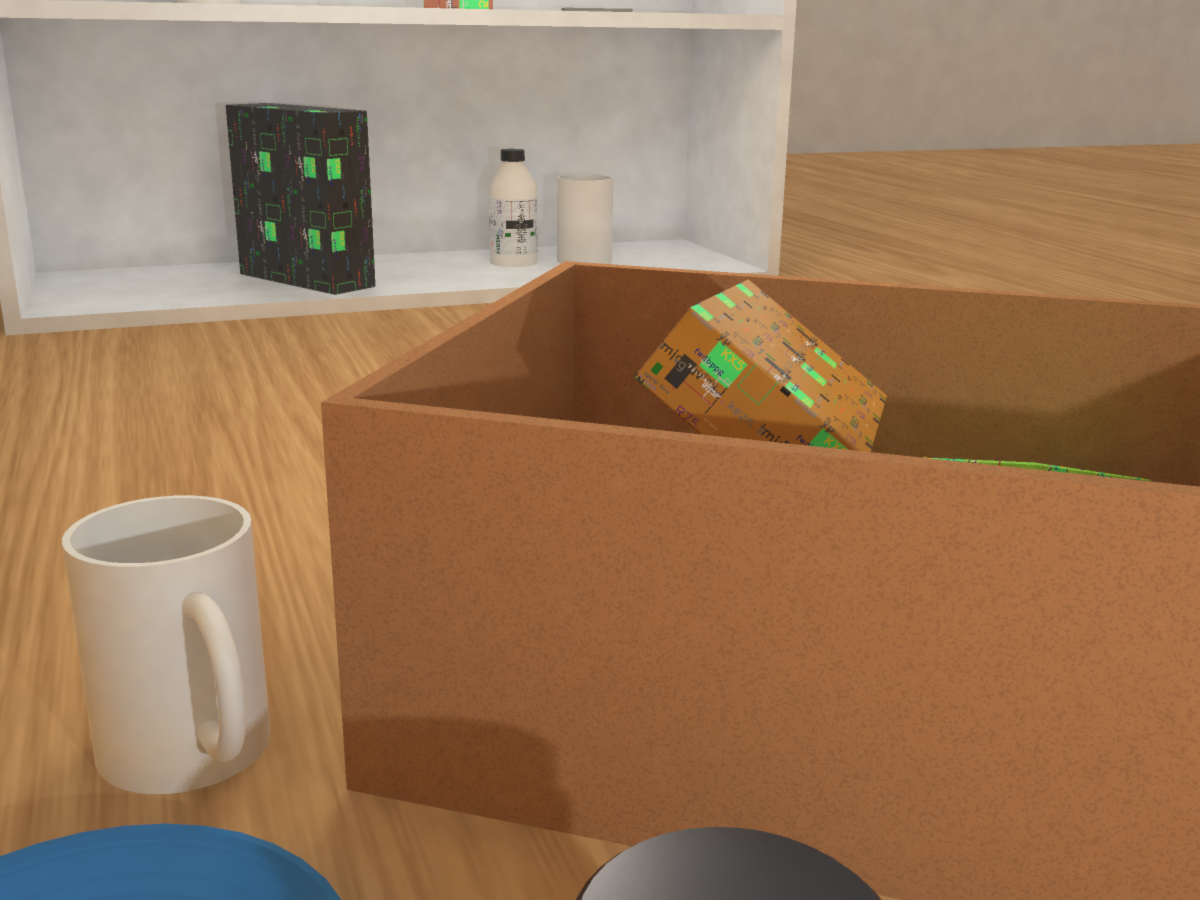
Operator: What margin of depth does the box at (761, 376) have over the point at (686, 499)?
Robot: 0.065 m farther.
Operator: How distant is the point at (1047, 21) from the box at (761, 376)?
Robot: It comes to 3.197 m.
Operator: Kindly provide the distance between the mug at (164, 641) and the point at (34, 461).
Robot: About 0.461 m.
Operator: the point at (484, 141) further from lens than the point at (407, 416)
Reply YES or NO.
Robot: YES
